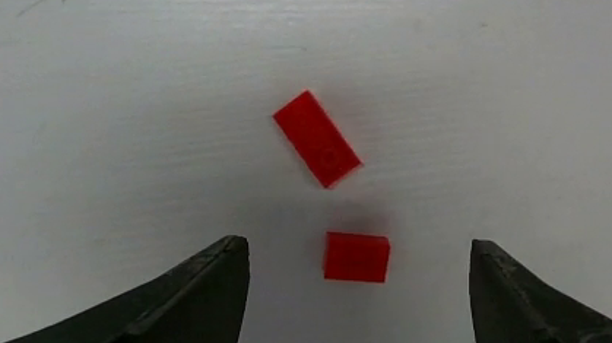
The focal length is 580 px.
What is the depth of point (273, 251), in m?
0.22
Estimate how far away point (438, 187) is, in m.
0.23
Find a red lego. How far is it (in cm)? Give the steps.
Location: (316, 136)
Opposite edges: (290, 103), (342, 175)
Size in the image = sqrt((342 - 290)**2 + (175 - 103)**2) = 89 px
True size ~ 3.1 cm
Depth = focal length * true size / size in the image = 580 * 3.1 / 89 = 20.2 cm
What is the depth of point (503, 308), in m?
0.11
